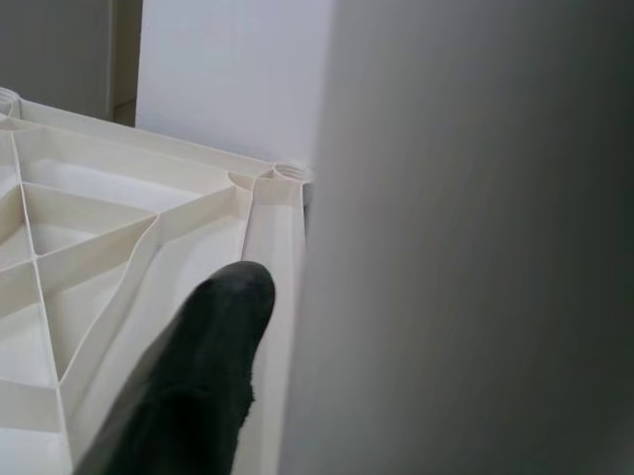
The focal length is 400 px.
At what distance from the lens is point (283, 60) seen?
1.439 feet

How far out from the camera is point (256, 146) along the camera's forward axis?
47.1cm

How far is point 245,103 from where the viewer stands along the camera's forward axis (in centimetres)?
45.8

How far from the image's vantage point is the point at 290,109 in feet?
1.491

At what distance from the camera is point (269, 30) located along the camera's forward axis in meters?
0.429

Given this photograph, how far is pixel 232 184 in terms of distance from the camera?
0.399 m

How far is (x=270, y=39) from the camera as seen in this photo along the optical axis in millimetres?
432

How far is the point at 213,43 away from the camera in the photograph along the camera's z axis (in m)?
0.438
